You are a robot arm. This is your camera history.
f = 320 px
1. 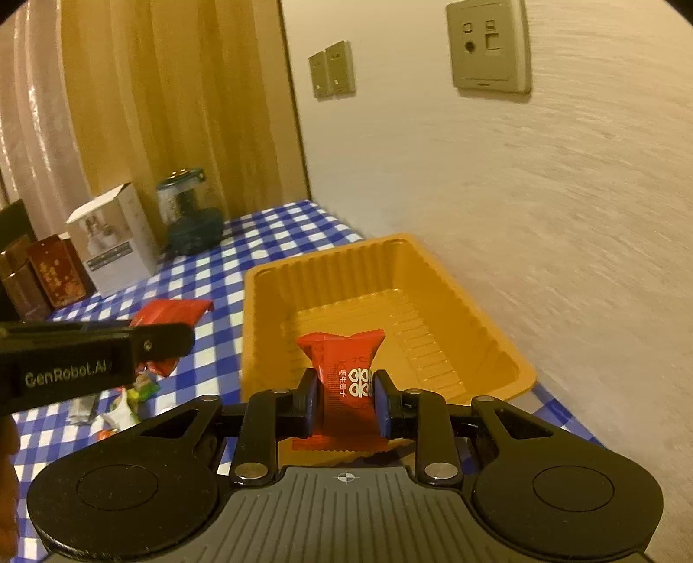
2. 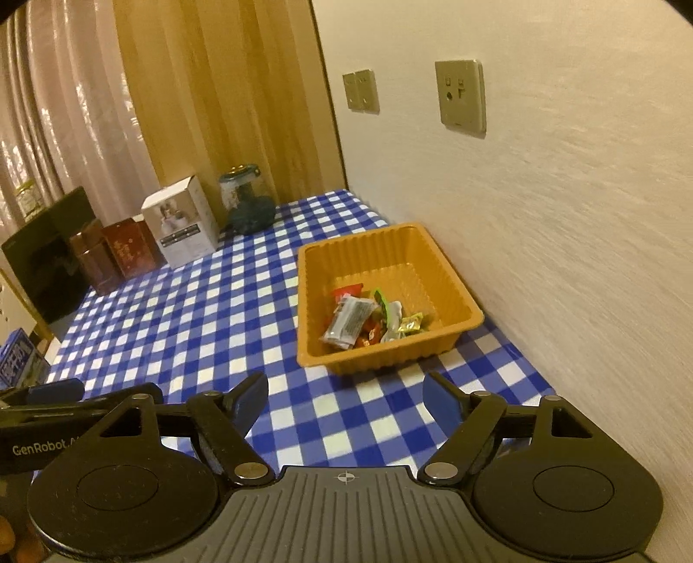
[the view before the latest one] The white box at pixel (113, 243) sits 50.0 cm from the camera.
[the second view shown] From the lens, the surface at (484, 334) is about 40.5 cm away.
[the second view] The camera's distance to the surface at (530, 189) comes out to 27.2 cm.
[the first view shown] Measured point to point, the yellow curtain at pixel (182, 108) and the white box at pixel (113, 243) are 31.9 cm apart.
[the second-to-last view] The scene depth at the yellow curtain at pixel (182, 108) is 54.3 cm.
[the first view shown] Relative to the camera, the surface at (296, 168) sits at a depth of 72.8 cm.
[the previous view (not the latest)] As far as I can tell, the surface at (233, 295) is 47.2 cm from the camera.
